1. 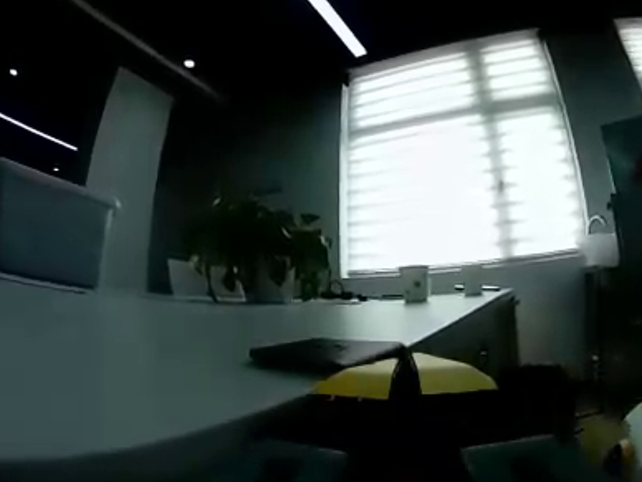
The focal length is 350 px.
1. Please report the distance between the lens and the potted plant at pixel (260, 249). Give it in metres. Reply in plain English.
The distance from the camera to the potted plant at pixel (260, 249) is 0.95 meters.
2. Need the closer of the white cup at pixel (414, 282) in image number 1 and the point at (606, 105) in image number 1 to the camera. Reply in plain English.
Out of the white cup at pixel (414, 282) in image number 1 and the point at (606, 105) in image number 1, closest to the camera is the white cup at pixel (414, 282) in image number 1.
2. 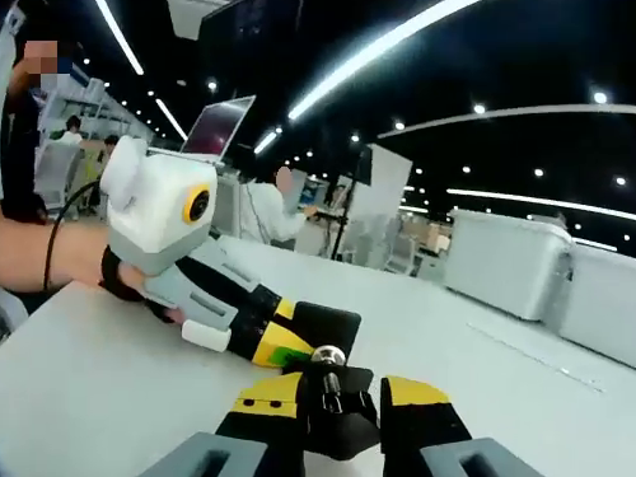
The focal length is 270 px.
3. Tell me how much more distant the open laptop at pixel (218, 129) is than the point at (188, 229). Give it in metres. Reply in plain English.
The depth of the open laptop at pixel (218, 129) exceeds that of the point at (188, 229) by 0.66 meters.
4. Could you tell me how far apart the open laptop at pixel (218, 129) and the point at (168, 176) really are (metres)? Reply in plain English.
The straight-line distance between the open laptop at pixel (218, 129) and the point at (168, 176) is 0.81 meters.
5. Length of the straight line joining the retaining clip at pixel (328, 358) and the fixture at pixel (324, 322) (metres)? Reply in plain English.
A string stretched from the retaining clip at pixel (328, 358) to the fixture at pixel (324, 322) would measure 0.04 meters.
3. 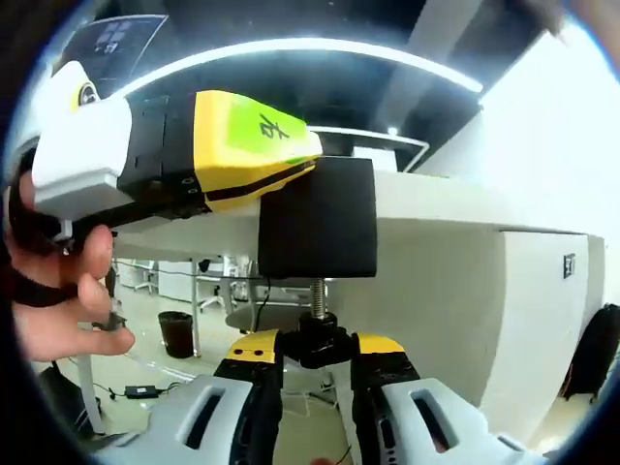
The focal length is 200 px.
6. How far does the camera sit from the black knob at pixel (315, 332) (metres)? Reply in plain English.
The distance between the camera and the black knob at pixel (315, 332) comes out to 0.09 meters.
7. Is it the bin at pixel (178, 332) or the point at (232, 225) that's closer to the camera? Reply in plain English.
Of the bin at pixel (178, 332) and the point at (232, 225), the shallower in depth is the point at (232, 225).
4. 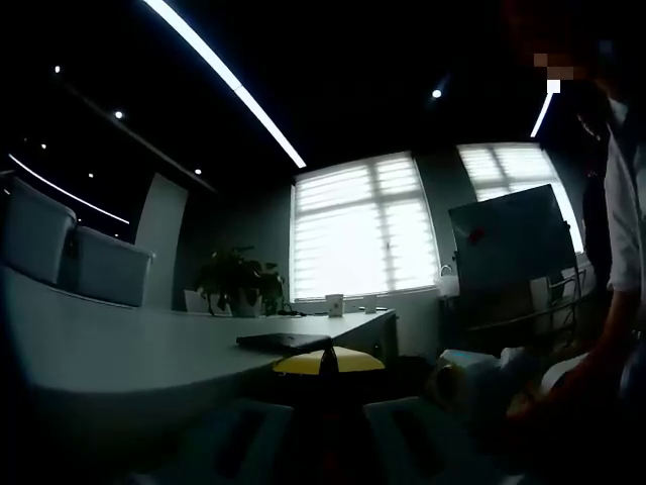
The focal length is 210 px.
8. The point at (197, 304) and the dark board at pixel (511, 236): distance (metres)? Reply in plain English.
Going straight from the point at (197, 304) to the dark board at pixel (511, 236) covers 2.18 meters.
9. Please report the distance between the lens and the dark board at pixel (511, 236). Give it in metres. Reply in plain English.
The distance between the camera and the dark board at pixel (511, 236) comes out to 1.01 meters.
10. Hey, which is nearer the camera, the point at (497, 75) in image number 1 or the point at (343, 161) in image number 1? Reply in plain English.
Between the point at (343, 161) in image number 1 and the point at (497, 75) in image number 1, the nearer to the camera turns out to be the point at (497, 75) in image number 1.
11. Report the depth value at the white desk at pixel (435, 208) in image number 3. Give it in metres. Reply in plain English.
The z-distance from the camera to the white desk at pixel (435, 208) in image number 3 is 0.09 meters.
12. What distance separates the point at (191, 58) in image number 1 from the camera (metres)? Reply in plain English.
The picture puts the point at (191, 58) in image number 1 at a depth of 2.89 meters.
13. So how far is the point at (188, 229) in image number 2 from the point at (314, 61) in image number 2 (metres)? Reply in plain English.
The Euclidean distance from the point at (188, 229) in image number 2 to the point at (314, 61) in image number 2 measures 3.63 meters.
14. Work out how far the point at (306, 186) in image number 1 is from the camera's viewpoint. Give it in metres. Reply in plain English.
The depth of the point at (306, 186) in image number 1 is 2.81 meters.
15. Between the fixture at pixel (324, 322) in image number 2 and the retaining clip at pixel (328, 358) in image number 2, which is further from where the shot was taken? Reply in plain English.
Measured from the camera, the farther of the retaining clip at pixel (328, 358) in image number 2 and the fixture at pixel (324, 322) in image number 2 is the fixture.
